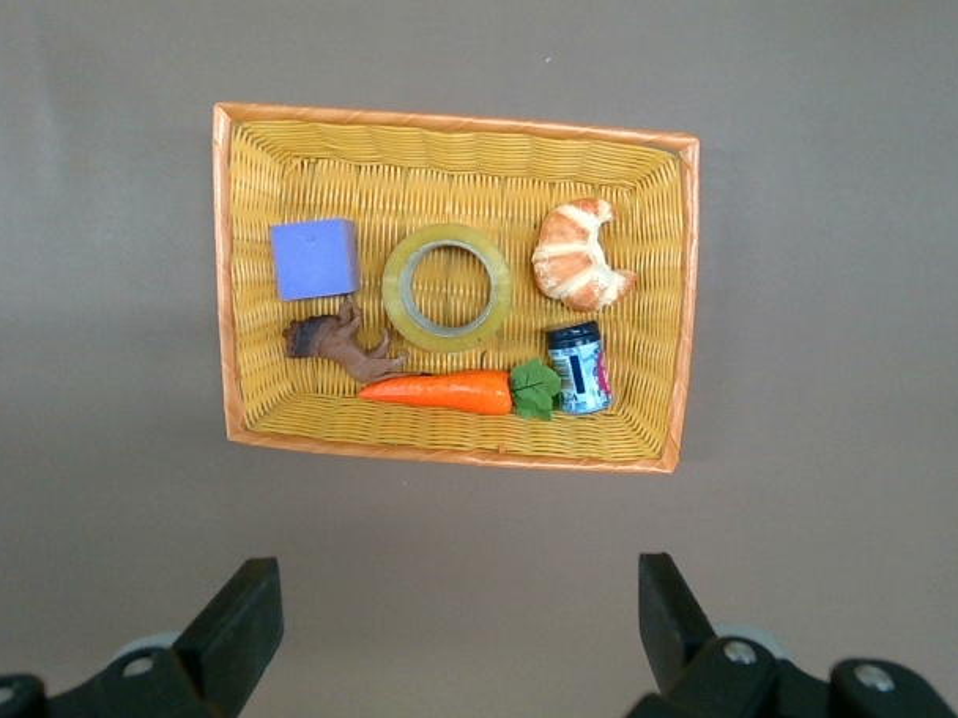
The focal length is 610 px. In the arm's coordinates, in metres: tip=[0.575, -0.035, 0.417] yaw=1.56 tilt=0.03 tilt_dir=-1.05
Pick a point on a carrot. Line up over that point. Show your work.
Carrot: pixel (478, 391)
Where the gripper would land: (498, 348)
Offset right in the picture ~ -0.018 m
Offset up in the picture ~ -0.034 m
Picture right, in the arm's axes = (cos(yaw), sin(yaw)) = (cos(1.56), sin(1.56)) = (0.011, 1.000)
Picture up, in the arm's axes = (-sin(yaw), cos(yaw)) = (-1.000, 0.011)
Move = offset right * picture right + offset up * picture up = -0.018 * (0.011, 1.000) + (-0.034) * (-1.000, 0.011) = (0.034, -0.018) m
Target = tip + move = (0.575, -0.035) + (0.034, -0.018) = (0.609, -0.053) m
Length of the move = sqrt(0.034**2 + (-0.018)**2) = 0.038 m
Lined up to begin with (within 0.02 m)? 0.038 >= 0.02, so no
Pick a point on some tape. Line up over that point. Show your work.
Tape: pixel (440, 339)
Where the gripper would land: (498, 348)
Offset right in the picture ~ -0.050 m
Offset up in the picture ~ 0.012 m
Picture right, in the arm's axes = (cos(yaw), sin(yaw)) = (cos(1.56), sin(1.56)) = (0.011, 1.000)
Picture up, in the arm's axes = (-sin(yaw), cos(yaw)) = (-1.000, 0.011)
Move = offset right * picture right + offset up * picture up = -0.050 * (0.011, 1.000) + 0.012 * (-1.000, 0.011) = (-0.013, -0.050) m
Target = tip + move = (0.575, -0.035) + (-0.013, -0.050) = (0.562, -0.085) m
Length of the move = sqrt((-0.013)**2 + (-0.050)**2) = 0.052 m
Lined up to begin with (within 0.02 m)? 0.052 >= 0.02, so no
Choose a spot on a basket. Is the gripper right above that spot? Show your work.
Basket: pixel (394, 173)
Where the gripper would land: (498, 348)
Offset right in the picture ~ -0.092 m
Offset up in the picture ~ 0.159 m
Picture right, in the arm's axes = (cos(yaw), sin(yaw)) = (cos(1.56), sin(1.56)) = (0.011, 1.000)
Picture up, in the arm's axes = (-sin(yaw), cos(yaw)) = (-1.000, 0.011)
Move = offset right * picture right + offset up * picture up = -0.092 * (0.011, 1.000) + 0.159 * (-1.000, 0.011) = (-0.160, -0.090) m
Target = tip + move = (0.575, -0.035) + (-0.160, -0.090) = (0.415, -0.125) m
Length of the move = sqrt((-0.160)**2 + (-0.090)**2) = 0.184 m
Lined up (within 0.02 m)? 0.184 >= 0.02, so no
